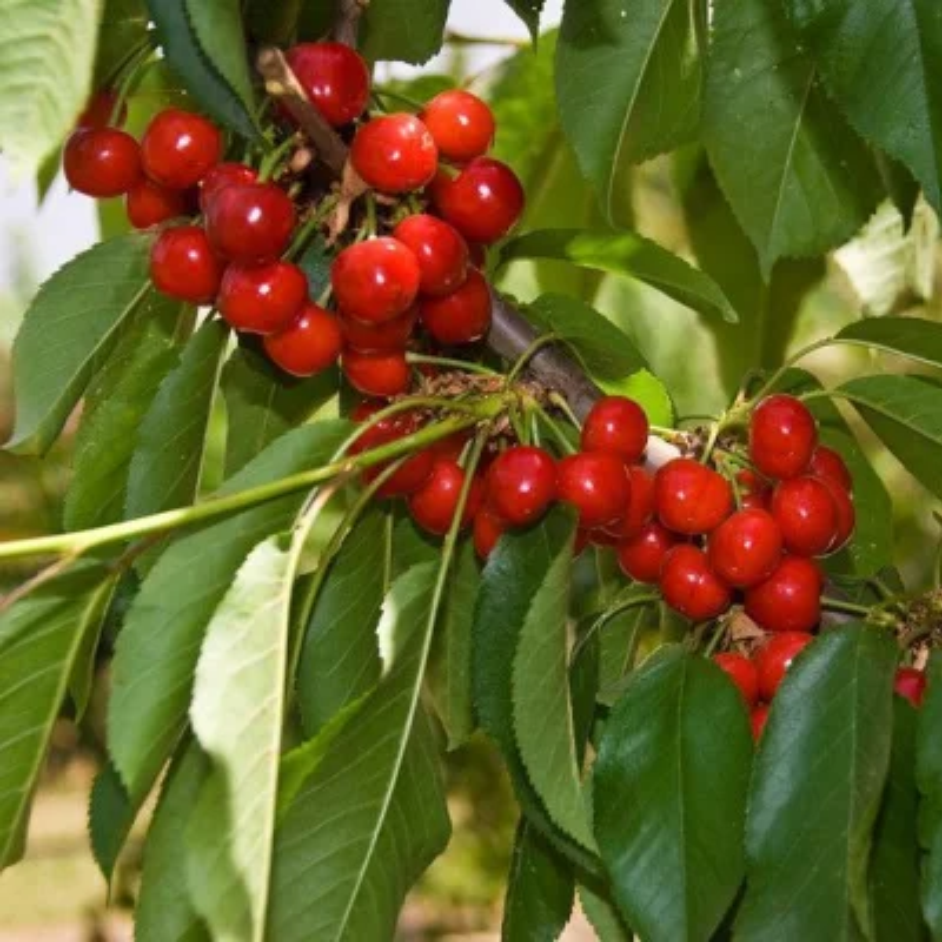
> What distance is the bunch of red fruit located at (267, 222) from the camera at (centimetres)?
roughly 62.5cm
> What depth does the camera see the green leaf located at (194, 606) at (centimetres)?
roughly 60.4cm
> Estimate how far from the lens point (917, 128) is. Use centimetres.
roughly 62.9cm
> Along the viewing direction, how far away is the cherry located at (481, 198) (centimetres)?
roughly 66.5cm
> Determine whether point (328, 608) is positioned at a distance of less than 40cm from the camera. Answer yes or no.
no
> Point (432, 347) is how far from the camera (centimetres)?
roughly 69.4cm
